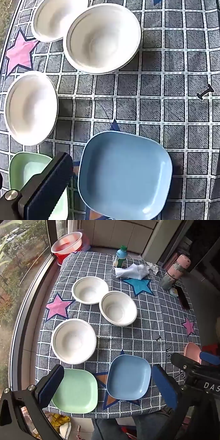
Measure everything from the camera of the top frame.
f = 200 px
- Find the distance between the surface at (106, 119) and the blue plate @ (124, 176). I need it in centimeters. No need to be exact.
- 10 centimeters
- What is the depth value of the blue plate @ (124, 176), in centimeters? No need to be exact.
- 31 centimeters
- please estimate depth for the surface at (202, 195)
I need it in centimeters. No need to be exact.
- 28 centimeters
